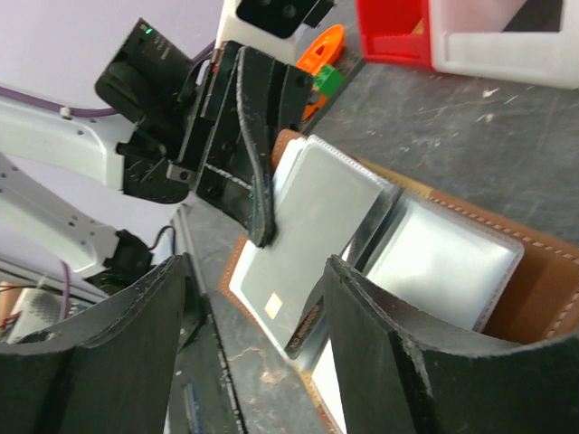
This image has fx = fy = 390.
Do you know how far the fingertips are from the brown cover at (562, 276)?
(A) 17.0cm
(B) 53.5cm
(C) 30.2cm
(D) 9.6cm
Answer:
D
